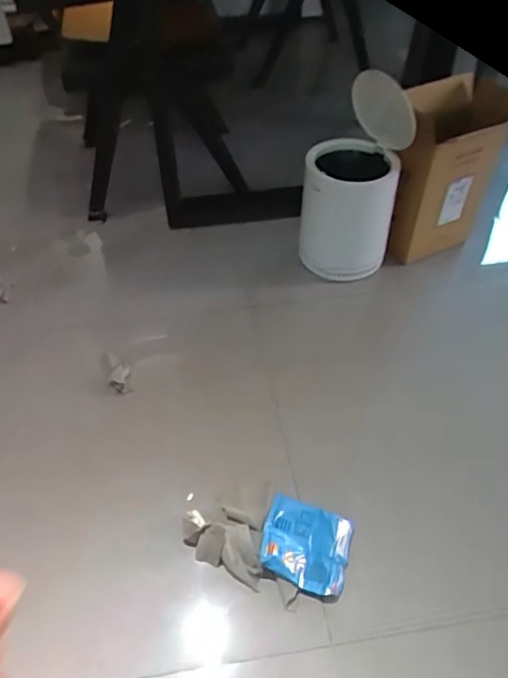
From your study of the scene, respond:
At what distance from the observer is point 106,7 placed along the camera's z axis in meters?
1.33

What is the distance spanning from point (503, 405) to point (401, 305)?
0.39m

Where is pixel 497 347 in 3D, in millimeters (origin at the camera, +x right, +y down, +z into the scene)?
(671, 25, 1486)

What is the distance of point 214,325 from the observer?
5.179ft

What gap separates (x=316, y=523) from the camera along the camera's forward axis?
960 mm

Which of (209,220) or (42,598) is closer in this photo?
(42,598)

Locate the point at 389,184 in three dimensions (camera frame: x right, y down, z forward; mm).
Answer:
(313, -357, 1242)

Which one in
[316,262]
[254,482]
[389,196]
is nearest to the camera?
[254,482]

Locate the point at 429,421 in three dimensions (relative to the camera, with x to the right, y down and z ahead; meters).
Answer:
(0.502, 0.235, 1.541)

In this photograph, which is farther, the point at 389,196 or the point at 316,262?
the point at 316,262

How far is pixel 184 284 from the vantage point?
1575 mm

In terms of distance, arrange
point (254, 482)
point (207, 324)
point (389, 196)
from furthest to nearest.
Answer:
1. point (207, 324)
2. point (389, 196)
3. point (254, 482)

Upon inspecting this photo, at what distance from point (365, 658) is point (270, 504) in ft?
0.94

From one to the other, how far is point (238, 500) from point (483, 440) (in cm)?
83.0

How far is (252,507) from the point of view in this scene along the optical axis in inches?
39.69

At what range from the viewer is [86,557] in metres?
0.96

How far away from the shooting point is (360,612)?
2.898ft

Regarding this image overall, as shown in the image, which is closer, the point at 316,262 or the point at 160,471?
the point at 160,471

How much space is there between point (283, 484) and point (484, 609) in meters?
0.39

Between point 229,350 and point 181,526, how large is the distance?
705 millimetres

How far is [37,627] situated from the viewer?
2.854 feet

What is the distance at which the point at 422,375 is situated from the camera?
1.53m

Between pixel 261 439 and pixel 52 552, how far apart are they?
70.1 cm
